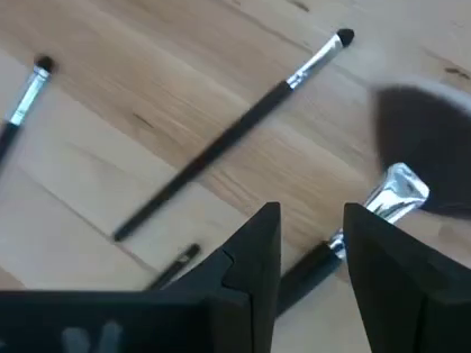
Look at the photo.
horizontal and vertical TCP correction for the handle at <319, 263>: 0.7 cm to the right, 4.1 cm down.
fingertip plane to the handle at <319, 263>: 3.0 cm.
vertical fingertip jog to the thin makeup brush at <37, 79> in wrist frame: 2.6 cm up.
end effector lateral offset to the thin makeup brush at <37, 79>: 13.0 cm to the left.
